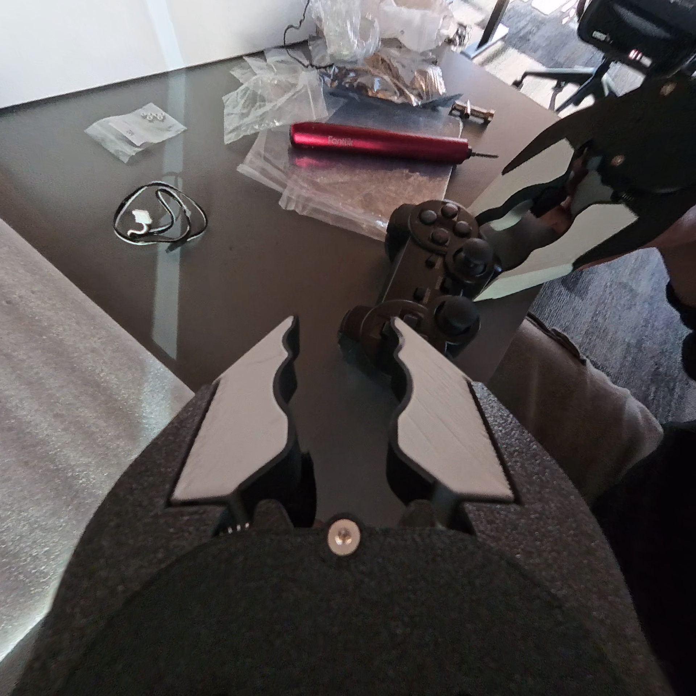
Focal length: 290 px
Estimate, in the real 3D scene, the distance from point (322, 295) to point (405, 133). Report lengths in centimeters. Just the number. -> 17.7
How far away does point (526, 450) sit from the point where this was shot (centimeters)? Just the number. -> 7.2
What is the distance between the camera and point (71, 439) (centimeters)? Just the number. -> 15.1
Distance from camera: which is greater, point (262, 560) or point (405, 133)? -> point (405, 133)
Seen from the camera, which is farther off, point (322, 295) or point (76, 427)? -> point (322, 295)
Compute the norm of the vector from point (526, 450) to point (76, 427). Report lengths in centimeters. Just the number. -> 20.3
